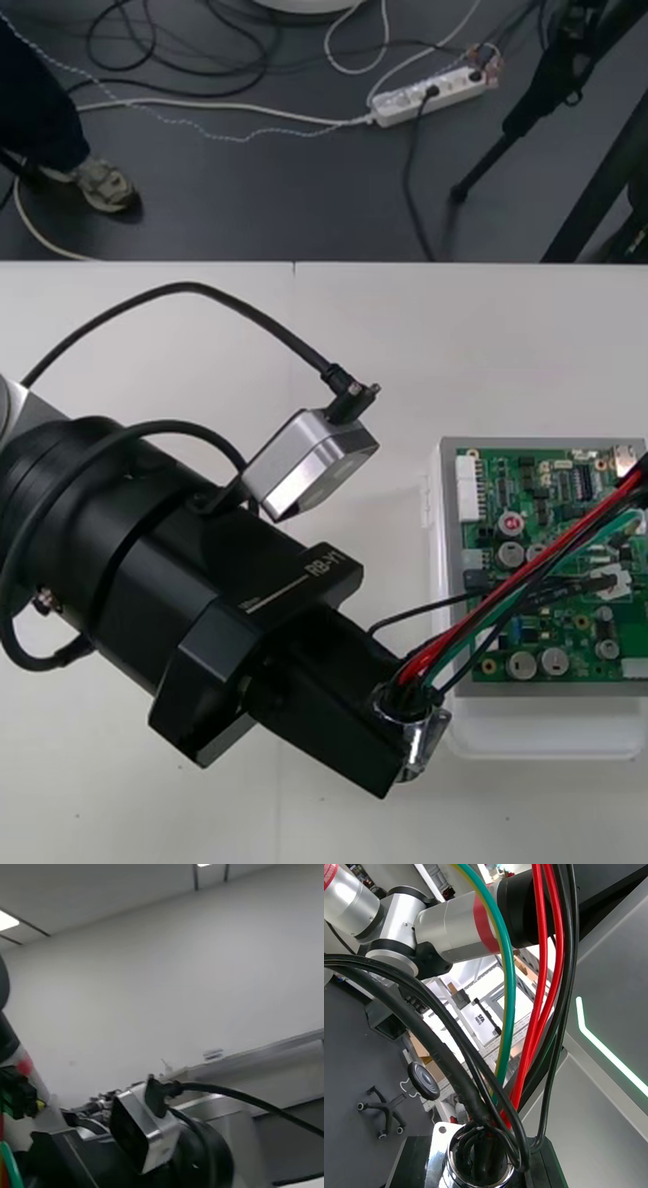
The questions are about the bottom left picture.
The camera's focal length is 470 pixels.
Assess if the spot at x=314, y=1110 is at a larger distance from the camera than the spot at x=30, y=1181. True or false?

True.

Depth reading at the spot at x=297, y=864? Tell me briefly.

Roughly 5.4m from the viewpoint.

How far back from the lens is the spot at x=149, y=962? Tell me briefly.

I'd say 5.6m.

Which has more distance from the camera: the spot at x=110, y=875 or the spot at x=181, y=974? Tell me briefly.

The spot at x=181, y=974 is deeper.

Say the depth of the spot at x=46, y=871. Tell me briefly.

4.2m or so.

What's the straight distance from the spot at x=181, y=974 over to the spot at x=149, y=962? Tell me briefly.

Around 0.4m.

